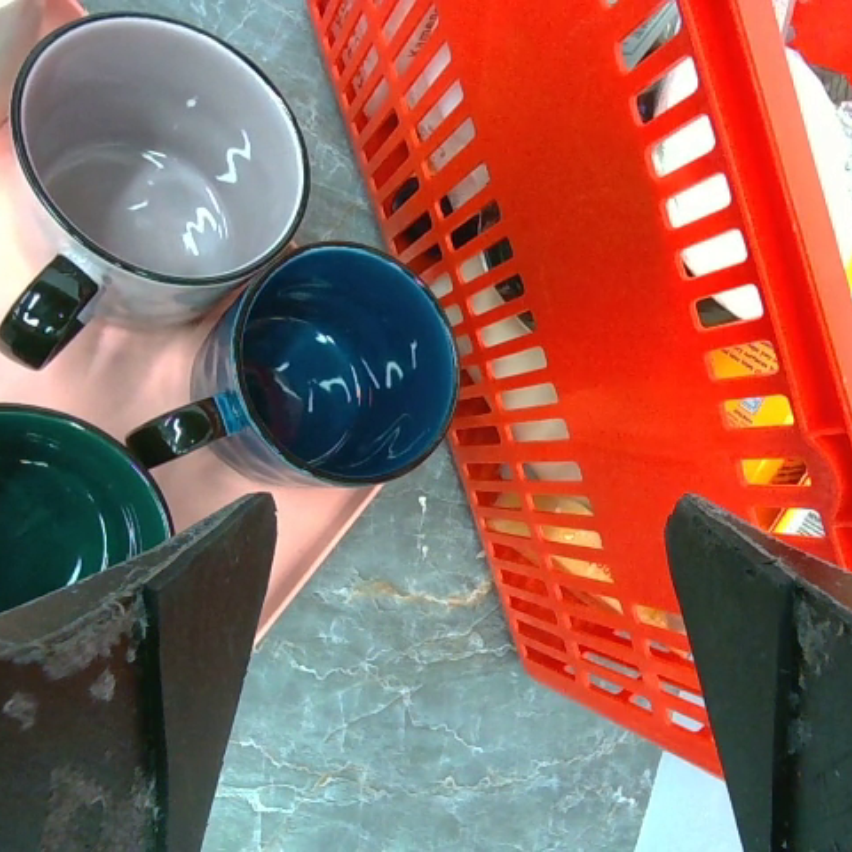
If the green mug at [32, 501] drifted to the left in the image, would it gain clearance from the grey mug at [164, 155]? yes
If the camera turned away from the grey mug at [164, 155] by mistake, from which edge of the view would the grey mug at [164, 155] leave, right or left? left
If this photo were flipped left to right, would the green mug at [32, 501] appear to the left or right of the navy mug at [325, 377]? right
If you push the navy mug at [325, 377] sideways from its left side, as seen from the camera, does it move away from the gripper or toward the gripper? toward the gripper
